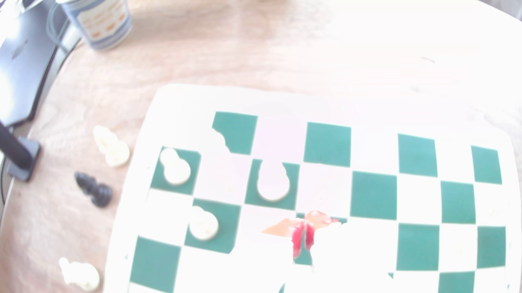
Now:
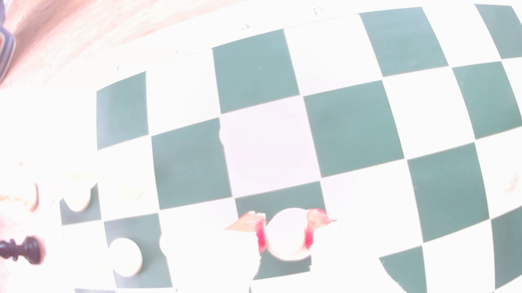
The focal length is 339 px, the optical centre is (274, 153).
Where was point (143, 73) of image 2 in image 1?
[256, 117]
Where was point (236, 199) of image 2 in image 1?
[297, 213]
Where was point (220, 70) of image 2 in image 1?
[309, 137]
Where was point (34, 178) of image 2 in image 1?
[131, 145]
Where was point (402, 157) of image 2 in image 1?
[395, 219]
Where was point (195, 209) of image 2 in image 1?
[268, 210]
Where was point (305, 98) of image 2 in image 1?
[353, 171]
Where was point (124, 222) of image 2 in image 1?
[212, 203]
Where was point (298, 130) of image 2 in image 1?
[344, 187]
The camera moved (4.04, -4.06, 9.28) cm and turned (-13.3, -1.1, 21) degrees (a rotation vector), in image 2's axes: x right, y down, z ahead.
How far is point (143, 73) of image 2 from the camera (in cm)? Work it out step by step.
Match in image 1: (256, 117)
Lens distortion: too large to triangulate
Estimated depth ~ 16.4 cm
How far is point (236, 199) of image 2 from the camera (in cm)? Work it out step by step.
Match in image 1: (297, 213)
Lens distortion: small
Without the rotation = (297, 213) rotated by (13.3, 1.1, -21) degrees = (309, 122)
Parallax in y = 122 - 199 = -77 px
Pixels from centre = 122 - 153 = -31 px
Depth = (focal length * move down - pixels from centre * move ahead) / parallax = (339 * (-4.06) - (-31) * 9.28) / (-77) = (-1376.34 - (-287.68)) / (-77) = -1088.66 / (-77) = 14.1 cm
